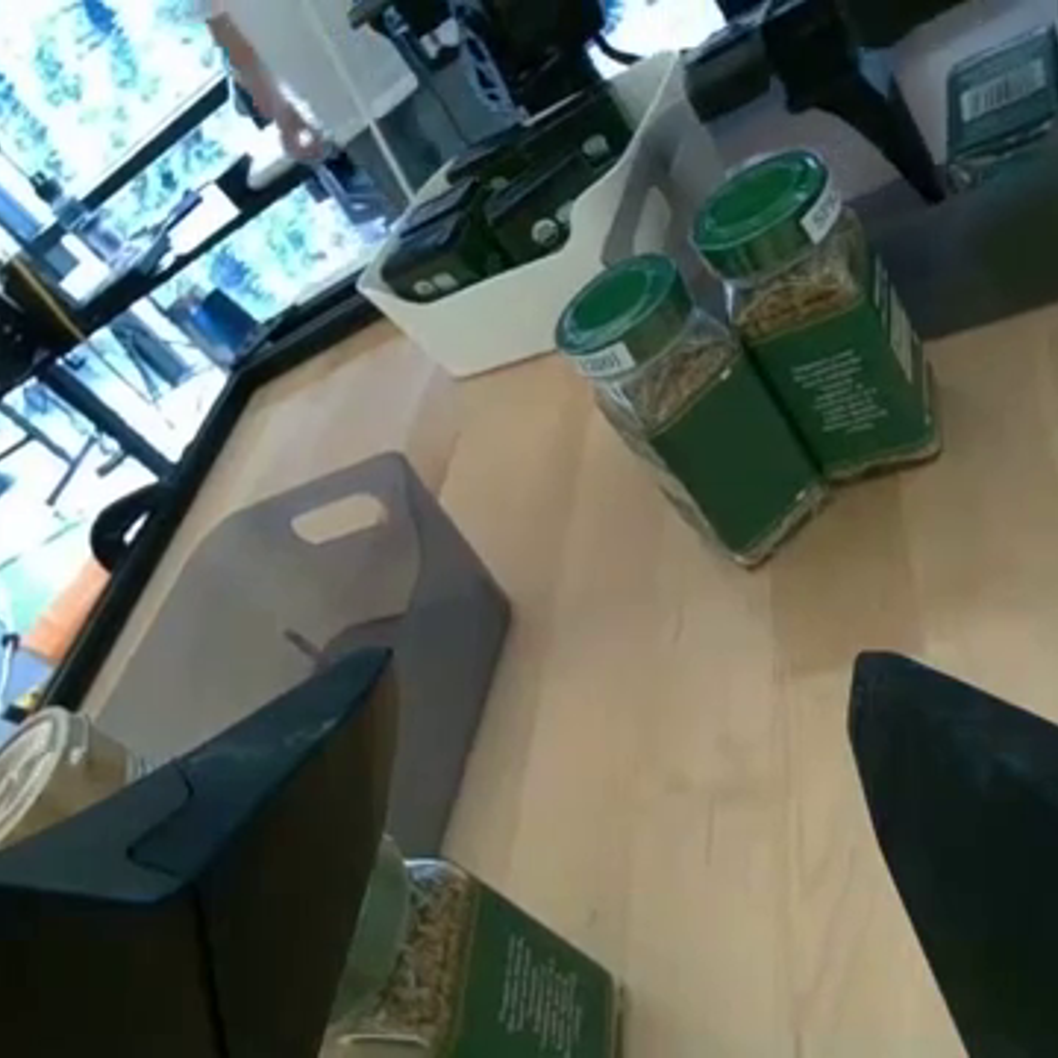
How wide is the green-lidded jar seen at (683,398) from the gripper's point of view? A rough figure will do. Say it as you would aloud.
Forty-five millimetres.
Figure out the length of the green-lidded jar seen at (683,398). A rough figure will do. Say it as you would aloud.
One hundred eleven millimetres.
So which is further, the grey bin seen at (286,598) or the green-lidded jar seen at (683,398)?
The grey bin.
